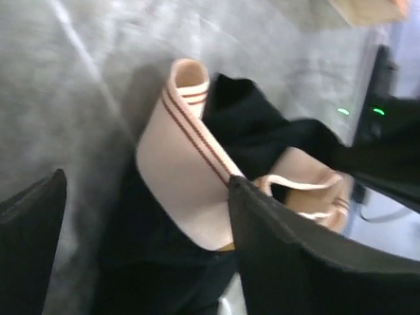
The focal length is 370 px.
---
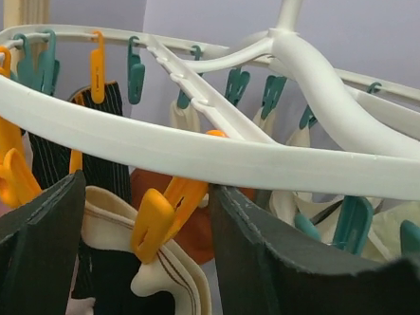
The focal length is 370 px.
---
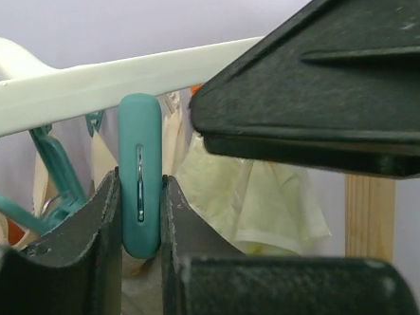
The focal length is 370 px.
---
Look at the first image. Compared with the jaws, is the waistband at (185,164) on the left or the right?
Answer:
The side of the gripper that the waistband at (185,164) is on is the right.
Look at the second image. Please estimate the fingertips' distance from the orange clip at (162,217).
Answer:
Distance from the fingertips to the orange clip at (162,217): 16 millimetres.
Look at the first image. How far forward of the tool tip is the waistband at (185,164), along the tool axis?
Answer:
The remaining forward travel before the fingers are even with the waistband at (185,164) is 11 millimetres.
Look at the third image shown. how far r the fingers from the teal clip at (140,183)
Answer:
From the fingertips, the distance to the teal clip at (140,183) comes to 22 millimetres.
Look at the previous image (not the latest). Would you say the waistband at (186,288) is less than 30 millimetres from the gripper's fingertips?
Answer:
No
